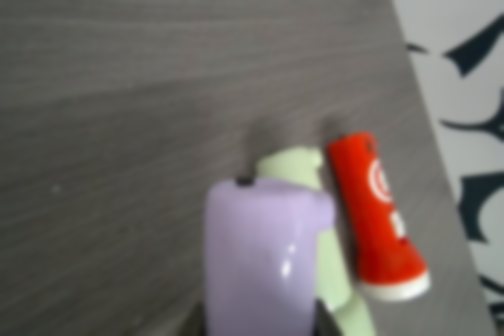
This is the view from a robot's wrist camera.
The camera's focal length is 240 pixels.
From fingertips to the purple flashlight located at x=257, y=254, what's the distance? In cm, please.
About 4.6 cm straight-line.
